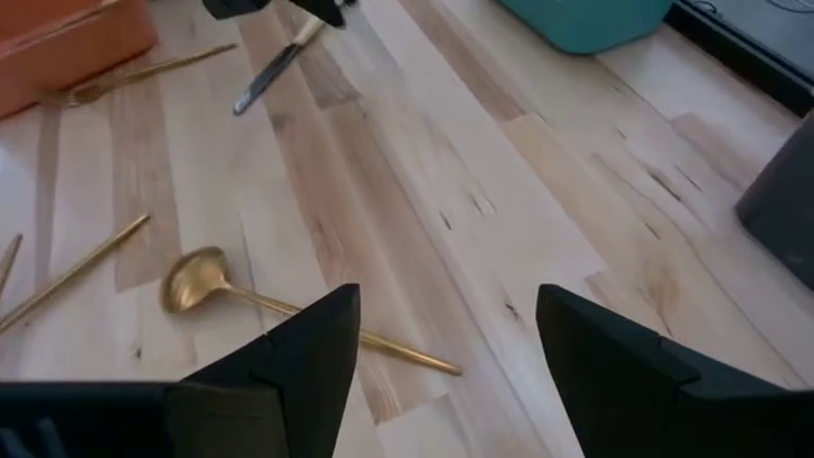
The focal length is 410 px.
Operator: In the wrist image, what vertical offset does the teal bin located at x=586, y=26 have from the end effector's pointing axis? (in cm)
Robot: 9.7 centimeters up
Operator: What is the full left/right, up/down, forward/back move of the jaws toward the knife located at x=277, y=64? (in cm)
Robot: 14.7 centimeters left, 6.6 centimeters up, 34.3 centimeters forward
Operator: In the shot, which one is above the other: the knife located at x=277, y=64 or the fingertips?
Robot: the knife located at x=277, y=64
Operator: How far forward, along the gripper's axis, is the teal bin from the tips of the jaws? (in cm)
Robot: 30.7 centimeters
